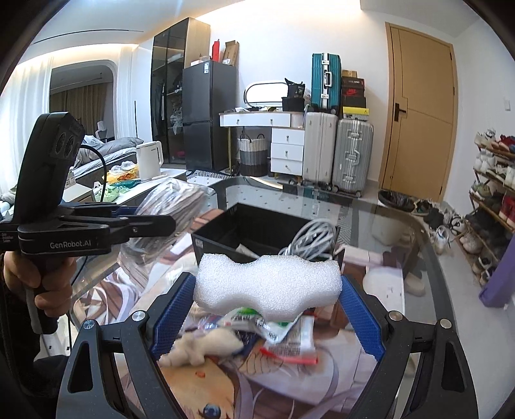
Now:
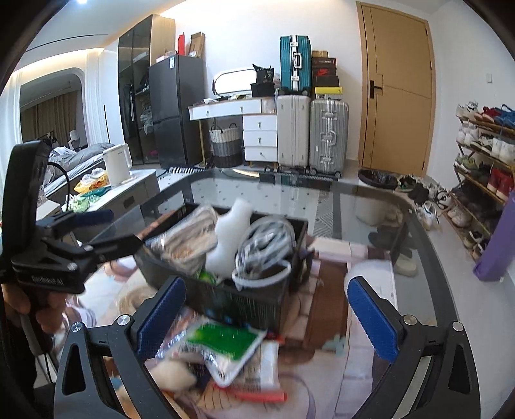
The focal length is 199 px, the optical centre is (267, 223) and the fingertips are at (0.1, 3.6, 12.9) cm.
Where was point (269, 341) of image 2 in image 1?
[307, 316]
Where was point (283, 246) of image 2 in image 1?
[324, 242]
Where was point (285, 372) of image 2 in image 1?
[316, 343]
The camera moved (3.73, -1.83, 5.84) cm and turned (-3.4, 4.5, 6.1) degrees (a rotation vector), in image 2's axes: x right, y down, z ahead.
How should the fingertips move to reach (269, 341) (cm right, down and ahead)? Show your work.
Match in image 1: (307, 316)
Lens distortion: too large to triangulate
Estimated depth: about 15.7 cm
Right of the camera: about 0.2 cm
Down from the camera: about 10.7 cm
From the fingertips = (right, down, depth) - fingertips = (0.2, 10.7, 15.7) - (0.1, 3.6, 12.9) = (0.1, 7.1, 2.8) cm
Would the fingertips close on that exact spot? no
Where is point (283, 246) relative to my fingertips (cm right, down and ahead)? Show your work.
Match in image 1: (324, 242)
Lens distortion: too large to triangulate
Estimated depth: about 15.3 cm
Right of the camera = (x - centre x) * depth / focal length = (283 - 267) * 15.3 / 199 = 1.2 cm
Down from the camera = (y - centre y) * depth / focal length = (246 - 223) * 15.3 / 199 = 1.8 cm
From the fingertips = (right, down, depth) - fingertips = (1.2, 1.8, 15.3) - (0.1, 3.6, 12.9) = (1.1, -1.8, 2.4) cm
Would the fingertips close on that exact spot? no
